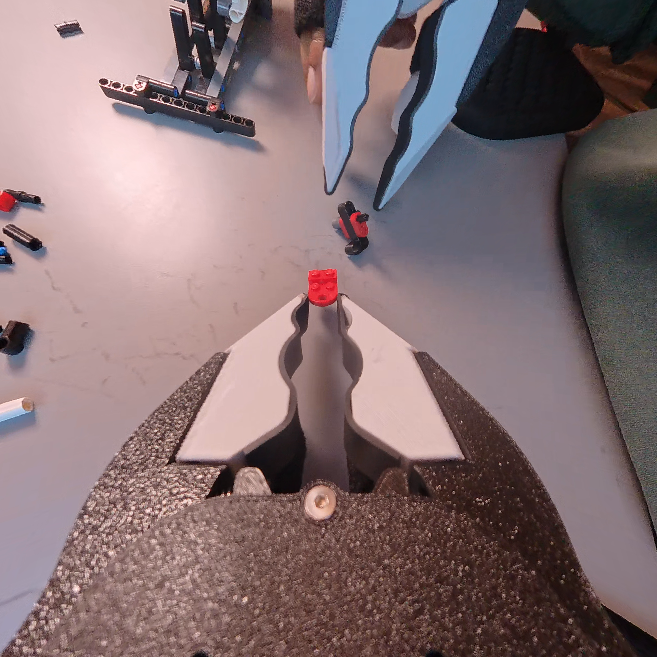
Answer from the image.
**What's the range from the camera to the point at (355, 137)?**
8.8 in.

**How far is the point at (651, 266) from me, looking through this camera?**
6.4 in.

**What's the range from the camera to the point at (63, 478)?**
4.8 in.

